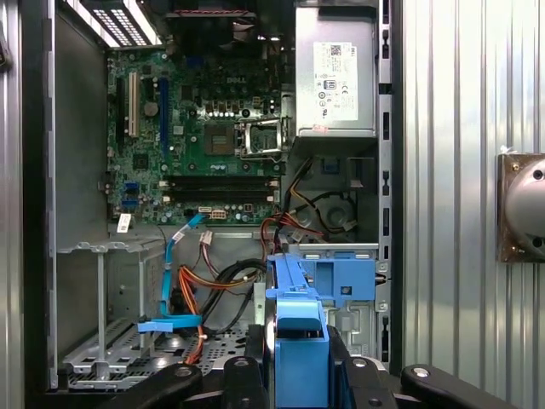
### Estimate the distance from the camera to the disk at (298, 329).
5.3in

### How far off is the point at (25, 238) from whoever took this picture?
12.3in

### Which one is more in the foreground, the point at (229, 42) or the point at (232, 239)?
the point at (229, 42)

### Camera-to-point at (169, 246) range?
16.6in

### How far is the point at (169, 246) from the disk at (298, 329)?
12.6in

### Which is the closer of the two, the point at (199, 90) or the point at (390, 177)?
the point at (390, 177)

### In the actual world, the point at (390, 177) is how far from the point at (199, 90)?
11.6in

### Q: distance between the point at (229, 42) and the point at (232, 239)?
10.1in

